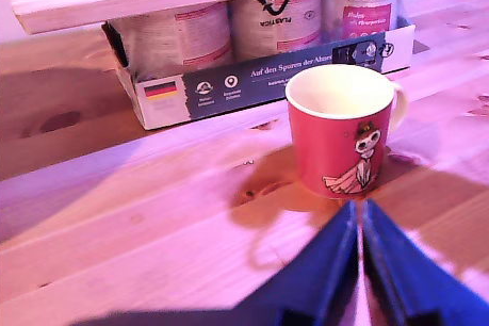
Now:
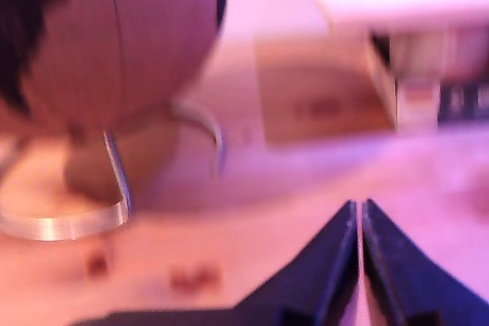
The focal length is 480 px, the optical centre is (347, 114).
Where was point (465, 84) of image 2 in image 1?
[207, 70]
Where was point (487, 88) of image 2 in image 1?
[232, 73]
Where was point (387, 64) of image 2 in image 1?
[124, 59]
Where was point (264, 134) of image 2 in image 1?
out of view
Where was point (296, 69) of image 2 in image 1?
[25, 80]
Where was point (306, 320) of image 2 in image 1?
on the gripper
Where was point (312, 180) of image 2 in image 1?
[42, 205]
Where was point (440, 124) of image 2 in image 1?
[192, 114]
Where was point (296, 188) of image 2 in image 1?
[21, 218]
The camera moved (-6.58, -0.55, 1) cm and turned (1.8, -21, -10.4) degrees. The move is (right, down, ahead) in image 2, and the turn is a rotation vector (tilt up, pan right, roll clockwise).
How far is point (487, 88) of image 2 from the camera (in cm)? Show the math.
Match in image 1: (232, 73)
Lens distortion: small
Corrected for the turn = (232, 73) rotated by (-1.8, 21, 10.4) degrees = (417, 85)
Disparity in x = 417 - 487 = -70 px
Pixels from centre = 417 - 347 = 70 px
Depth = (focal length · move right - pixels from centre · move ahead) / disparity = (480 · (-6.58) - 70 · 1) / (-70) = (-3158.4 - 70) / (-70) = -3228.4 / (-70) = 46.1 cm
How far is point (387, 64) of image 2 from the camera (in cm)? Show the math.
Match in image 1: (124, 59)
Lens distortion: small
Corrected for the turn = (124, 59) rotated by (-1.8, 21, 10.4) degrees = (324, 58)
Disparity in x = 324 - 387 = -63 px
Pixels from centre = 324 - 347 = -23 px
Depth = (focal length · move right - pixels from centre · move ahead) / disparity = (480 · (-6.58) - (-23) · 1) / (-63) = (-3158.4 - (-23)) / (-63) = -3135.4 / (-63) = 49.8 cm
